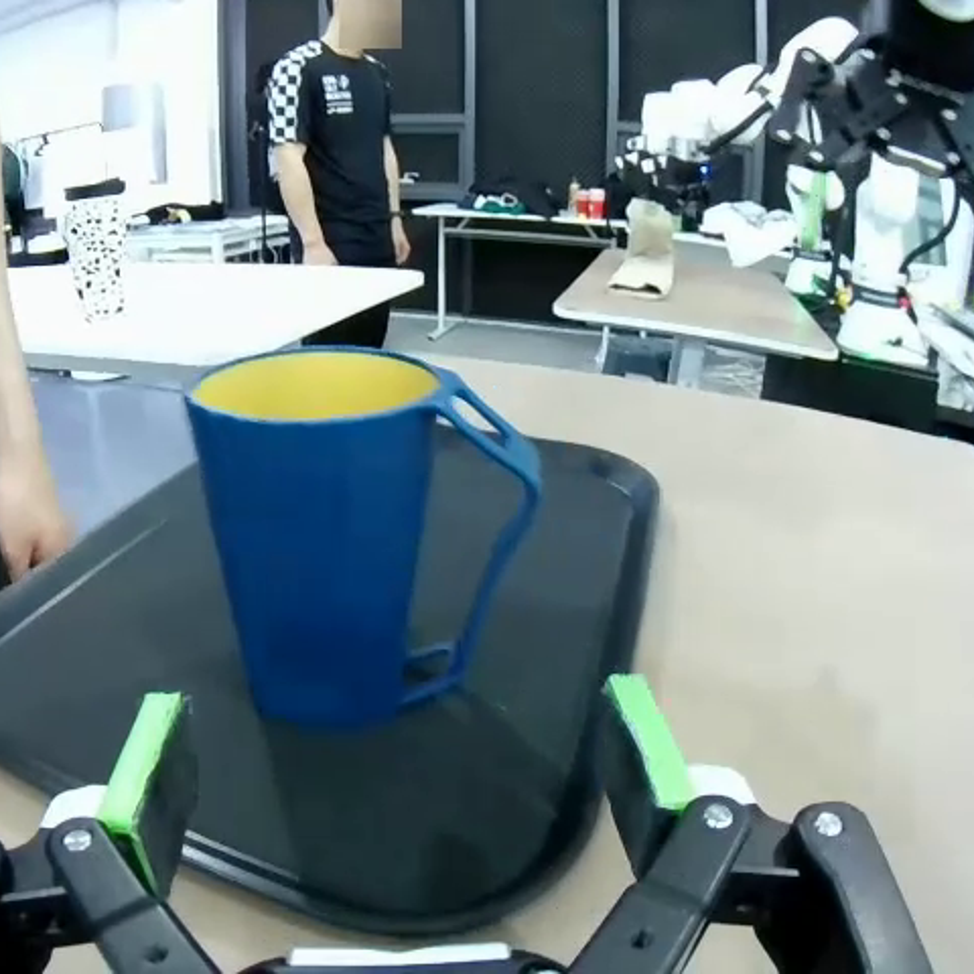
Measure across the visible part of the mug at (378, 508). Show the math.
Actual span ~ 12.8 cm
Edges: (345, 348), (419, 703)
Apparent span = sqrt((419 - 345)**2 + (703 - 348)**2) = 363 px
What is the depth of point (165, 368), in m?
0.775
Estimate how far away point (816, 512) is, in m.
0.402
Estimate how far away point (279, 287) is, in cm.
108.4
